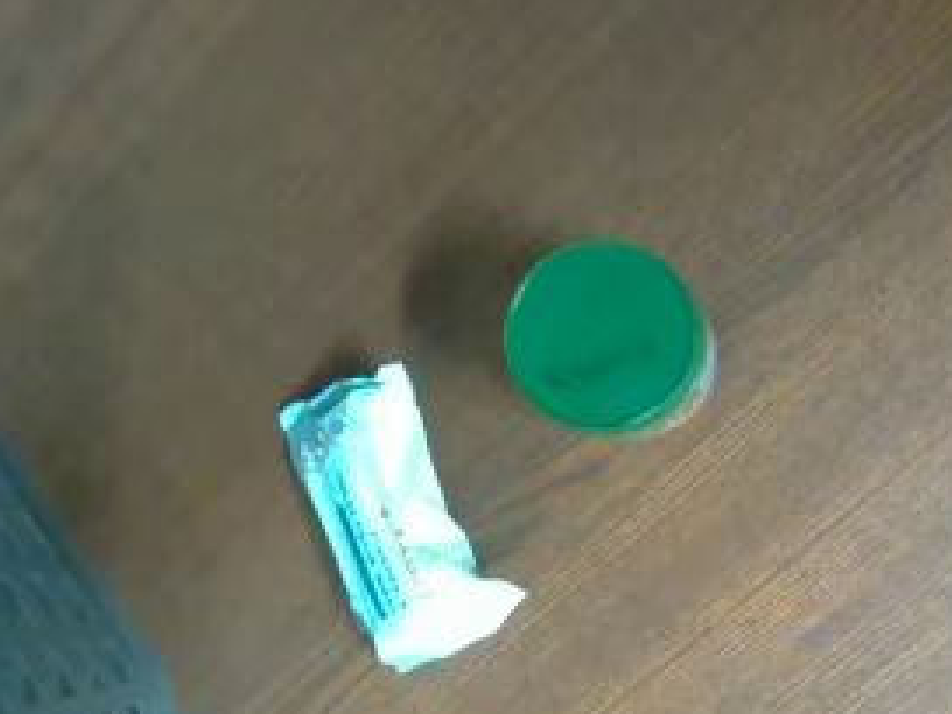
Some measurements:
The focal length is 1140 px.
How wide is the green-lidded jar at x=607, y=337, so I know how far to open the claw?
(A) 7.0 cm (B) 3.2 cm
A
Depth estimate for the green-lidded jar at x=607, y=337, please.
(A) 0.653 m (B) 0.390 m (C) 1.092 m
B
